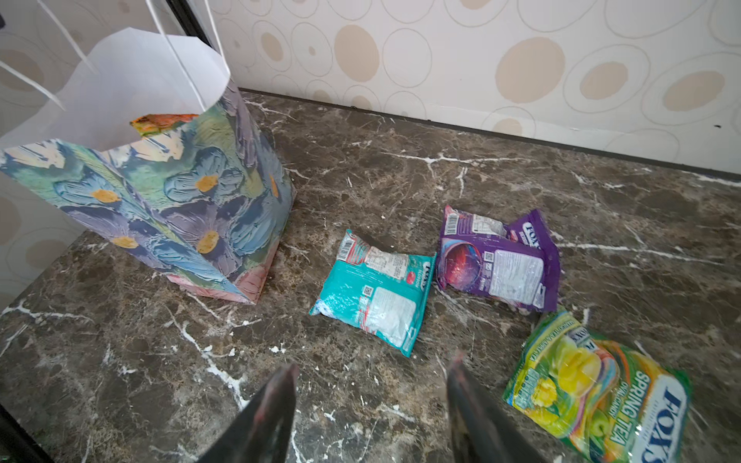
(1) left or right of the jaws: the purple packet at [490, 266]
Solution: Right.
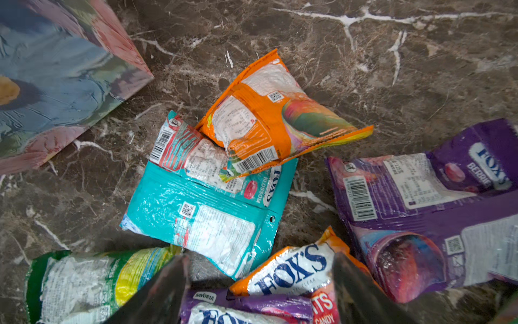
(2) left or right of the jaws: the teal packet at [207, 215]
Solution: Left.
